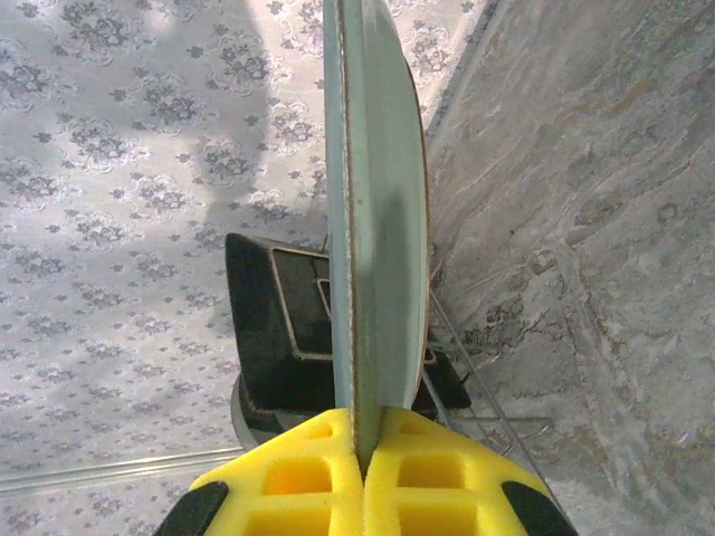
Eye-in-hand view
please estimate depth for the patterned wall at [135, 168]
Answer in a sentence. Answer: The patterned wall at [135, 168] lies at roughly 47.7 centimetres from the camera.
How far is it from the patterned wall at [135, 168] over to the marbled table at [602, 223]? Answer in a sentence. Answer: Taking depth into account, the patterned wall at [135, 168] and the marbled table at [602, 223] are 46.2 centimetres apart.
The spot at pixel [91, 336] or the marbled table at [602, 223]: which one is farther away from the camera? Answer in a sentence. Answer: Ranking the spot at pixel [91, 336] and the marbled table at [602, 223] by depth, the farther comes out as the spot at pixel [91, 336].
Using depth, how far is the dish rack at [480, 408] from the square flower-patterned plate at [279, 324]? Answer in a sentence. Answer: The distance from the dish rack at [480, 408] to the square flower-patterned plate at [279, 324] is 22.3 centimetres.
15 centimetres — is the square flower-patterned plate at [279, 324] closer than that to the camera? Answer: No
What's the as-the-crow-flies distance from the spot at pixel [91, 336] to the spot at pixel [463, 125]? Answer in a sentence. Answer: The straight-line distance between the spot at pixel [91, 336] and the spot at pixel [463, 125] is 58.8 centimetres.
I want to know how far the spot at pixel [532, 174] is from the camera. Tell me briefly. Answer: The depth of the spot at pixel [532, 174] is 39.0 centimetres.
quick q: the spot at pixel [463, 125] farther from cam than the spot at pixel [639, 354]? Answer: Yes
